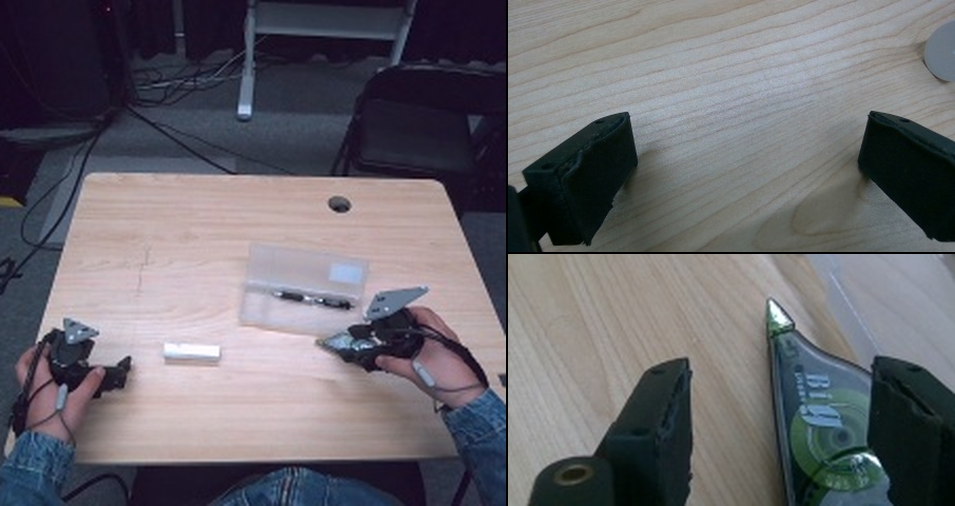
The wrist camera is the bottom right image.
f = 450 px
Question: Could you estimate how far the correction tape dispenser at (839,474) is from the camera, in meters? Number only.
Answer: 0.128

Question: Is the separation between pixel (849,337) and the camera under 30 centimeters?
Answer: yep

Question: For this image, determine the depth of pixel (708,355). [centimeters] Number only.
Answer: 15.8

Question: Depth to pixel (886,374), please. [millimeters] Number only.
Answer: 89

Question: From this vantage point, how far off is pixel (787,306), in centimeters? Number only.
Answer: 16.3

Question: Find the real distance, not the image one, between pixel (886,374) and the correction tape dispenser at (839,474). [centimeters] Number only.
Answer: 4.8

